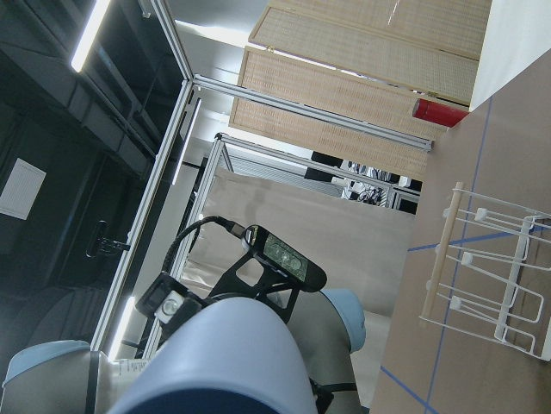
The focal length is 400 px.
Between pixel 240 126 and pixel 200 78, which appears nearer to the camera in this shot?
pixel 200 78

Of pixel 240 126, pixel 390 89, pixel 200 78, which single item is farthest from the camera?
pixel 240 126

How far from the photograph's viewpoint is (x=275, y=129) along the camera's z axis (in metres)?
1.970

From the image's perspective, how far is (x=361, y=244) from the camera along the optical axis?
196.4 cm

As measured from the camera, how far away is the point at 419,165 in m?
1.945

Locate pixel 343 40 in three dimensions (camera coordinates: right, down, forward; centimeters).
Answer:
(34.0, -83.0, 200.4)

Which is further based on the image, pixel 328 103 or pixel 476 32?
pixel 476 32

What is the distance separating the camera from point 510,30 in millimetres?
1288

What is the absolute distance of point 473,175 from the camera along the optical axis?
3.394ft

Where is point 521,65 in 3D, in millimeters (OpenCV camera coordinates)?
(714, -408, 1151)

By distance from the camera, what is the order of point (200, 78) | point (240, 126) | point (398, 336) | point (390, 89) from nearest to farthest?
point (398, 336)
point (200, 78)
point (390, 89)
point (240, 126)

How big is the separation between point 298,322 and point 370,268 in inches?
62.53

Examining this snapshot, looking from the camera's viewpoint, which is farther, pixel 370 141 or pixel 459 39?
pixel 459 39

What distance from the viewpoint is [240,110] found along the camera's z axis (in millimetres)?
1968

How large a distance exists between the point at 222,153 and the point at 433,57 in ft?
3.979

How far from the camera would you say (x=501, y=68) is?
127.5cm

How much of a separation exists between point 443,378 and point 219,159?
148.6cm

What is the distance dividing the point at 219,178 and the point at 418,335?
4.155 ft

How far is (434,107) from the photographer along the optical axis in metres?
1.293

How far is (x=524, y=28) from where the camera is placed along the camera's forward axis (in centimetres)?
119.2

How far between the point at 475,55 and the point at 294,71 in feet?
3.236

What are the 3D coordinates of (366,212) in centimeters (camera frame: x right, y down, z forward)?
(45.4, 3.5, 199.0)

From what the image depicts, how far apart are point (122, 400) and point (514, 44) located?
147.0 centimetres
